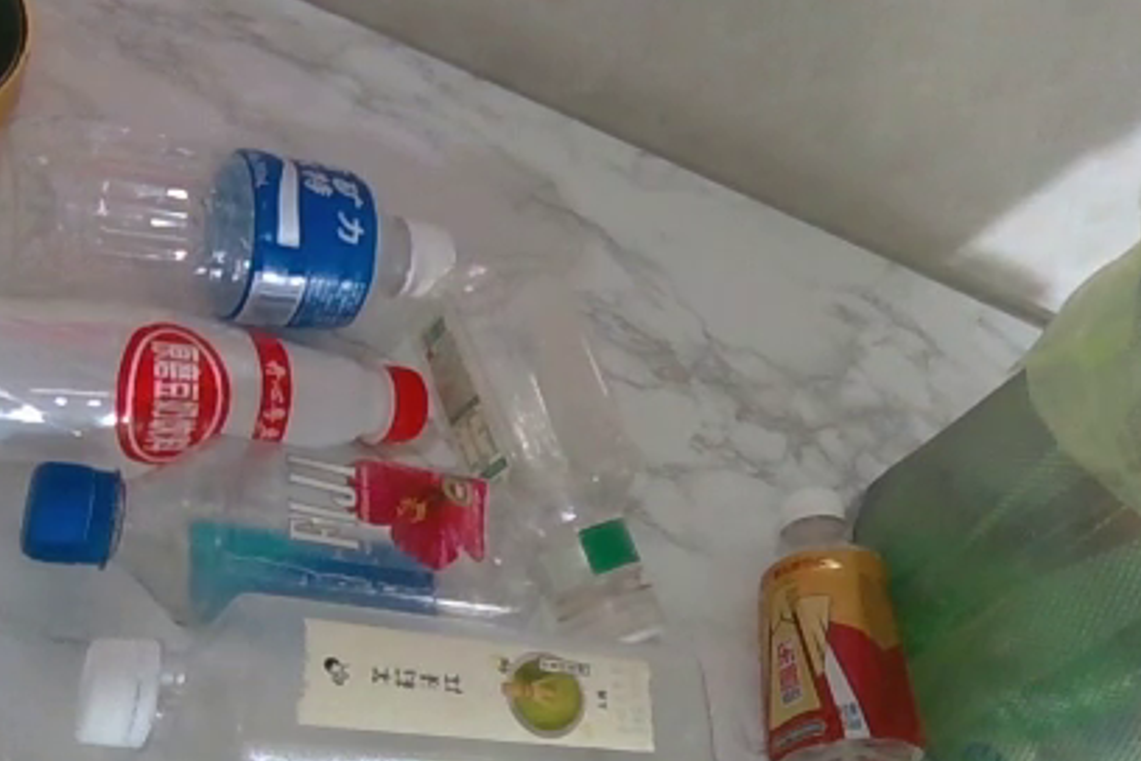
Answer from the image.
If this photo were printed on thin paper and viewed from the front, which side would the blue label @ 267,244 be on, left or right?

left

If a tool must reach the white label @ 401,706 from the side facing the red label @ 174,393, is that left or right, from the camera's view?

left

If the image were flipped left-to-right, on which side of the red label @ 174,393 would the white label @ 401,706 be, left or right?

left

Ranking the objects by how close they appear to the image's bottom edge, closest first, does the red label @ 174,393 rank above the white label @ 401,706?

no

